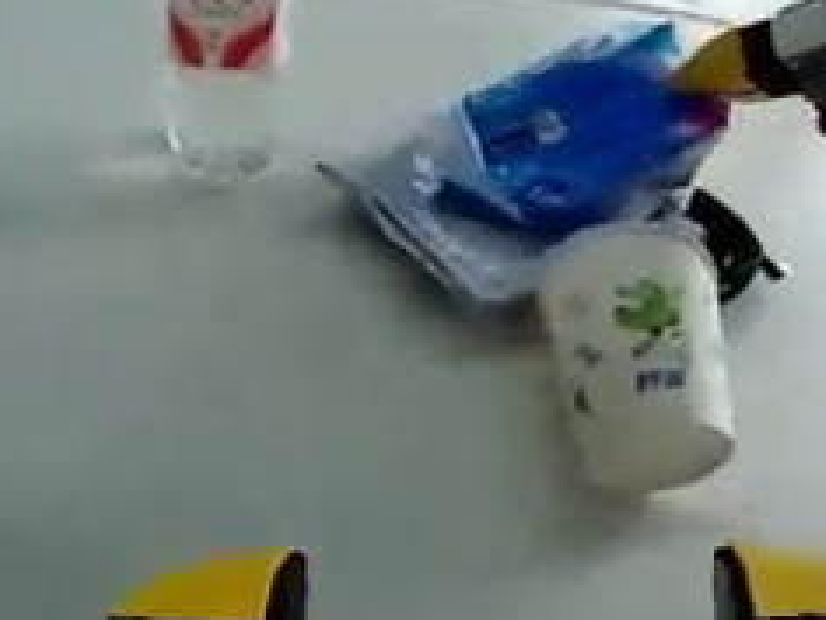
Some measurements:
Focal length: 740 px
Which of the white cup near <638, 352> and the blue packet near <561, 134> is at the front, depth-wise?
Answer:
the white cup
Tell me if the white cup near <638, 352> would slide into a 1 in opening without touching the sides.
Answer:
no
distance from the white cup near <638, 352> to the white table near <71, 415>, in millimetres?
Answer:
192 mm
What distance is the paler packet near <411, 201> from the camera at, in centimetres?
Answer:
30.9 cm
